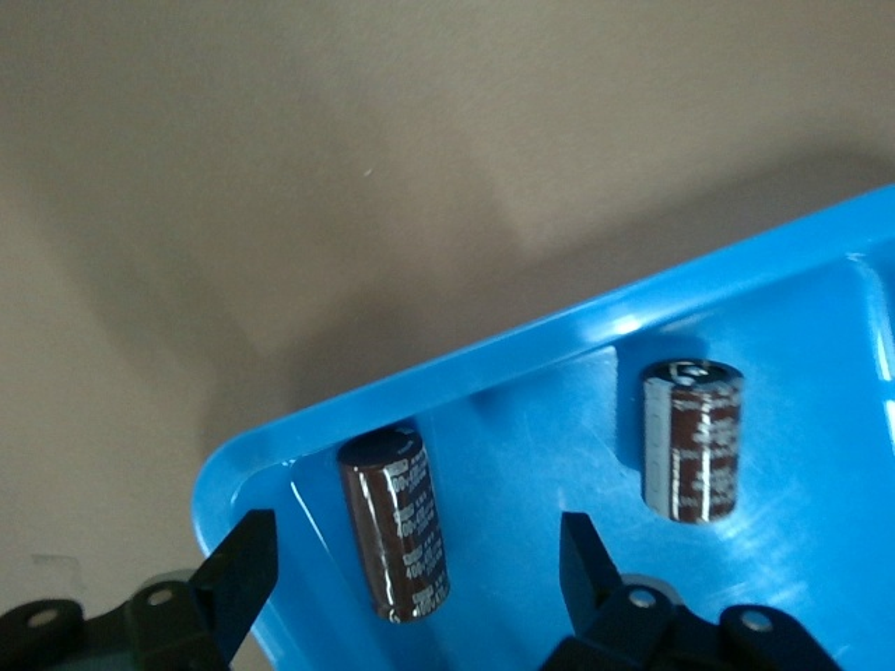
Query: Okay so which is closer to the fingers, the blue tray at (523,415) or the capacitor at (383,464)?
Result: Pretty sure it's the capacitor.
